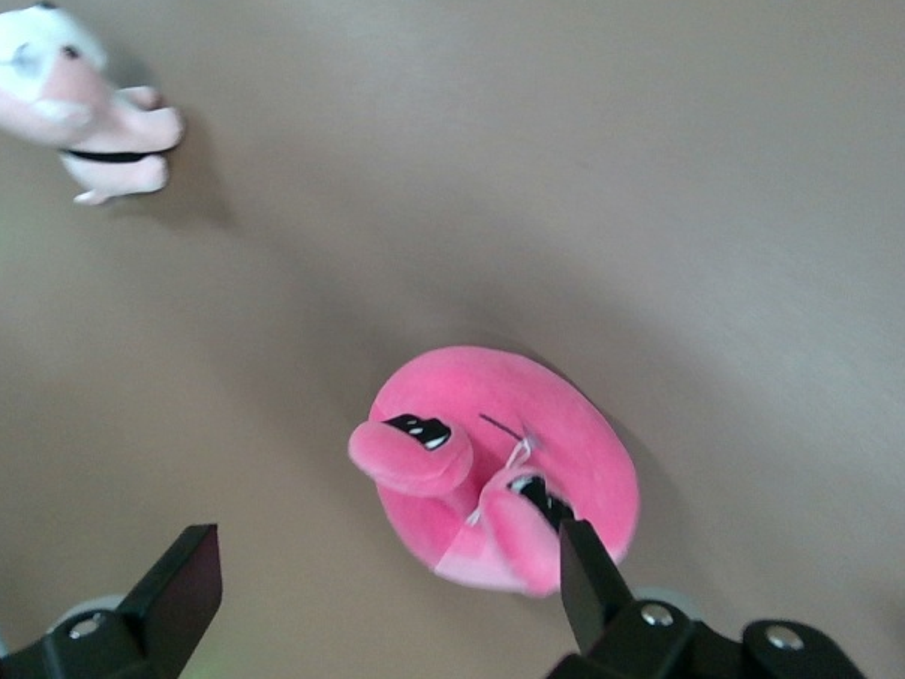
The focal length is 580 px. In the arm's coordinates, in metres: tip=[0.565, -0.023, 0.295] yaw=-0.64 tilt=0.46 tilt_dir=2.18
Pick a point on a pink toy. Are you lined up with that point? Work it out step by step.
Pink toy: at (483, 450)
Going straight down, the gripper lands at: (540, 435)
Error right in the picture ≈ -0.025 m
Error up in the picture ≈ -0.005 m
Picture right, in the arm's axes = (cos(yaw), sin(yaw)) = (cos(-0.64), sin(-0.64)) = (0.802, -0.597)
Picture up, in the arm's axes = (-sin(yaw), cos(yaw)) = (0.597, 0.802)
Move = error right · picture right + error up · picture up = -0.025 · (0.802, -0.597) + (-0.005) · (0.597, 0.802) = (-0.023, 0.011) m
Goal = tip + move = (0.565, -0.023) + (-0.023, 0.011) = (0.542, -0.012) m
Distance to move = √((-0.023)² + 0.011²) = 0.025 m
Lined up (within 0.02 m)? 0.025 ≥ 0.02, so no
